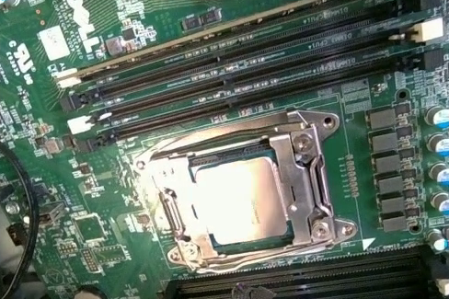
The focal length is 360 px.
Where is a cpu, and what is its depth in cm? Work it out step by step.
Pixel: (240, 201)
Opposite edges: (197, 211), (280, 193)
Apparent span = √((280 − 197)² + (211 − 193)²) = 85 px
Real span ≈ 4.3 cm
Distance = focal length × real span ÷ apparent span = 360 × 4.3 ÷ 85 = 18.2 cm
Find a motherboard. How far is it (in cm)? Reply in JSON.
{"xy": [111, 233], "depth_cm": 20.7}
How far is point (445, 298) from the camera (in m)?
0.17
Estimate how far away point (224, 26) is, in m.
0.13
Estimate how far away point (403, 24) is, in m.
0.14
